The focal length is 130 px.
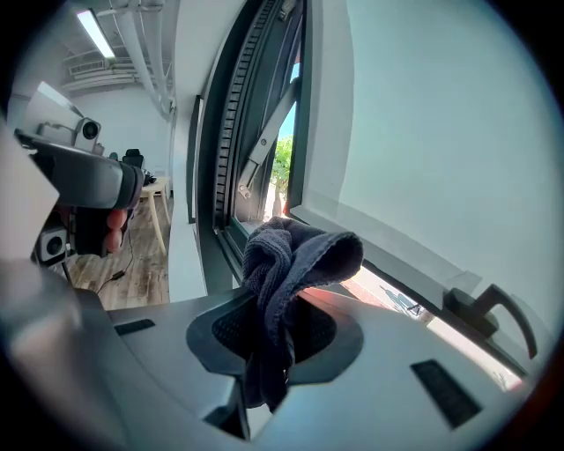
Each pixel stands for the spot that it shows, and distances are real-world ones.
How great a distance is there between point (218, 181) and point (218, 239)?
100mm

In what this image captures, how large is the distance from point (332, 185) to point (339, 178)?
0.82 inches

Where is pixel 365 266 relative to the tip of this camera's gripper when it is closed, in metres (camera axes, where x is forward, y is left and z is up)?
(0.079, -0.140, -0.016)

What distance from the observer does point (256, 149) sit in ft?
0.72

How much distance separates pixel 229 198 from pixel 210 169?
6.1cm

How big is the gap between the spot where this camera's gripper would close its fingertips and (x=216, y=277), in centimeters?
25.8

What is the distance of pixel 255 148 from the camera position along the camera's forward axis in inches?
8.60

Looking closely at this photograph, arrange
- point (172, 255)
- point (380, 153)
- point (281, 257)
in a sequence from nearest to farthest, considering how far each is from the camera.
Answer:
point (281, 257)
point (380, 153)
point (172, 255)

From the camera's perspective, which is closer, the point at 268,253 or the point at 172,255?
the point at 268,253

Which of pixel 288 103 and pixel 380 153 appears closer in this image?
pixel 380 153

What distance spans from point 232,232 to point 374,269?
0.24 metres

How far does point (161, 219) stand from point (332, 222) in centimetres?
245.8

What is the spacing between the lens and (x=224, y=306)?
66mm

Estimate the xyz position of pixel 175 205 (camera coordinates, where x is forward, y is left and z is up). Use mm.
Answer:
(2180, 2037, 329)

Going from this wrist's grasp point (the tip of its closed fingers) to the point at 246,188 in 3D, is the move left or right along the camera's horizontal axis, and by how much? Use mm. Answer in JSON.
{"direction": "left", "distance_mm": 61}

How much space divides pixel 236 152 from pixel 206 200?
10.1 centimetres

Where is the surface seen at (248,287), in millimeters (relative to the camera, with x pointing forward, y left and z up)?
(90, 23, -47)

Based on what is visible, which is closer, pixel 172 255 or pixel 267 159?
pixel 267 159

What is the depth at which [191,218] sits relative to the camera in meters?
1.73

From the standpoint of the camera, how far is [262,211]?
12.97 inches

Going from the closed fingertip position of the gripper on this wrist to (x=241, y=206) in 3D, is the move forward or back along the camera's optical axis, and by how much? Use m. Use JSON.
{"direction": "forward", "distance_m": 0.162}

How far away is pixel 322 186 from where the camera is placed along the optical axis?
0.884 feet

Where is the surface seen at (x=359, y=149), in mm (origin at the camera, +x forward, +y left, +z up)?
(192, -133, 125)

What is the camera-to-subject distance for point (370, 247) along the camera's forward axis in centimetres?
20.2

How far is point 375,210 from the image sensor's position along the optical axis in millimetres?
195

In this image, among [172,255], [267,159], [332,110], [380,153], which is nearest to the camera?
[380,153]

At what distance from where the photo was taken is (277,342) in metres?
0.07
